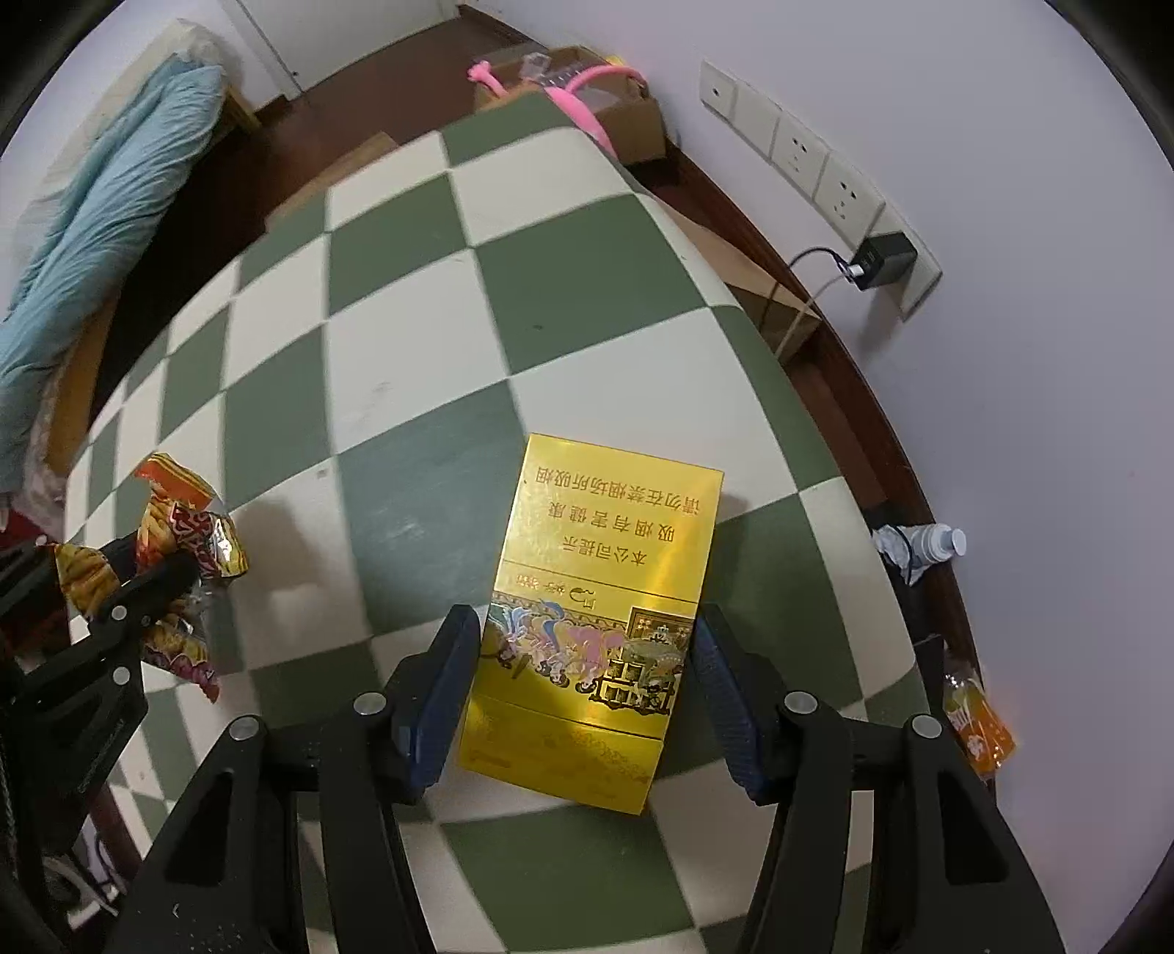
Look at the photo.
How broad is the gold cigarette box? Reply in plain English.
The true width of the gold cigarette box is 2.0 in.
Which object, the gold cigarette box or the plastic bottle, has more distance to the camera? Reply in plain English.
Between the gold cigarette box and the plastic bottle, the more distant from the lens is the plastic bottle.
Camera-to-charger range? Reply in plain English.
The range from the camera to the charger is 12.1 in.
